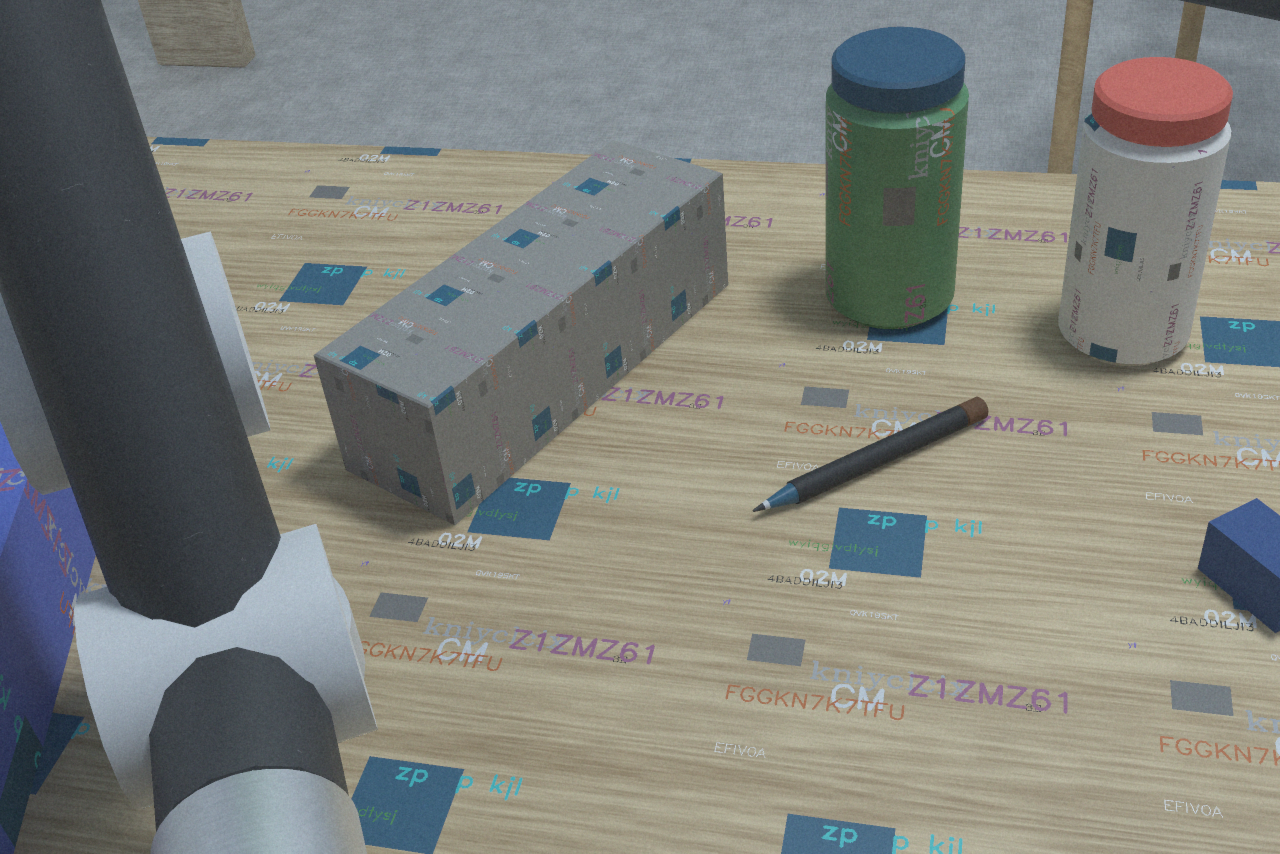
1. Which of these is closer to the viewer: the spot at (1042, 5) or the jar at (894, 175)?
The jar at (894, 175)
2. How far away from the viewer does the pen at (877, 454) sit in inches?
25.1 in
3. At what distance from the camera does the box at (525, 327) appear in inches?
24.8 in
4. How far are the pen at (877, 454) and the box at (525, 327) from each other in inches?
6.4 in
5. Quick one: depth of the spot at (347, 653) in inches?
16.7 in
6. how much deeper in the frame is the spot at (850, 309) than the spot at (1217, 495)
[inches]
4.0 in
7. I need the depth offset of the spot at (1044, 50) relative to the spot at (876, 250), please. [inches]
66.0 in
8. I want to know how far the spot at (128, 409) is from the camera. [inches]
16.0 in
